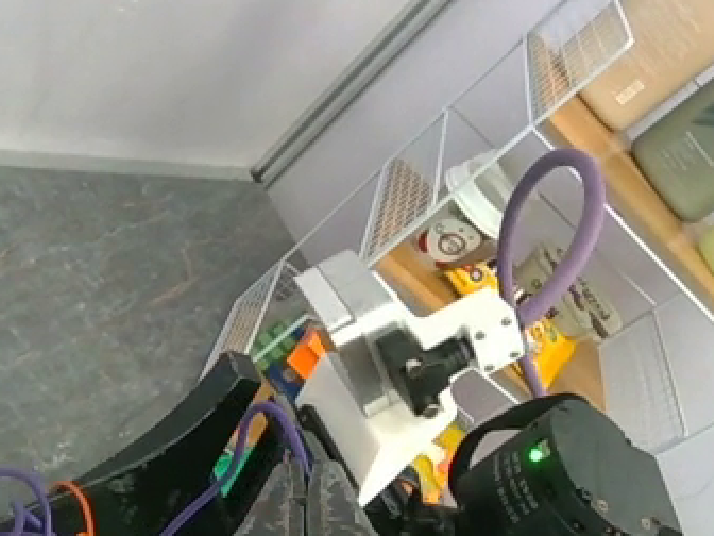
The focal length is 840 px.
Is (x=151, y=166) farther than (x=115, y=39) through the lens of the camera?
Yes

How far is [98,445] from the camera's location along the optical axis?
0.67 m

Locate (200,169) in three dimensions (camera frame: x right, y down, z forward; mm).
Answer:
(-192, -118, 1028)

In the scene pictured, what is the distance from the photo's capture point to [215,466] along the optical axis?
32.5 centimetres

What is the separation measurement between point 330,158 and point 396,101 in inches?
4.49

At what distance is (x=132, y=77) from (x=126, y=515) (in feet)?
2.06

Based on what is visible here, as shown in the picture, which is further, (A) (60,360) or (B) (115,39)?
(B) (115,39)

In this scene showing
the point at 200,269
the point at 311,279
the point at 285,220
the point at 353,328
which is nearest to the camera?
the point at 353,328

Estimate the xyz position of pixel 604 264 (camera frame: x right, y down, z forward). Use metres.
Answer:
(0.247, -0.001, 0.853)

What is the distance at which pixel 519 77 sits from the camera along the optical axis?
761mm

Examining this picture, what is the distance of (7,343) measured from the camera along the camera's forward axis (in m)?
0.67

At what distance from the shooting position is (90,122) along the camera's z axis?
34.15 inches

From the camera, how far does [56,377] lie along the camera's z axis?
2.240ft

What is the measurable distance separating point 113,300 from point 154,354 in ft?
0.21

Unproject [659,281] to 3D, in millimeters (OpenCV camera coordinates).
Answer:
(295, 15, 832)

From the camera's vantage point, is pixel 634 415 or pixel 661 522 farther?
pixel 634 415

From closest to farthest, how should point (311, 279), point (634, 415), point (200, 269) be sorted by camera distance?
1. point (311, 279)
2. point (634, 415)
3. point (200, 269)

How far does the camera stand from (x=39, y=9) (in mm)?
710

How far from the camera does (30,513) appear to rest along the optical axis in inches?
11.72

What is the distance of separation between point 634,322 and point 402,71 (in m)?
0.41

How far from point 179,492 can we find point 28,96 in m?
0.58

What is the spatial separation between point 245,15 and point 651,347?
51.9cm

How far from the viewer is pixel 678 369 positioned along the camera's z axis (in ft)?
2.58
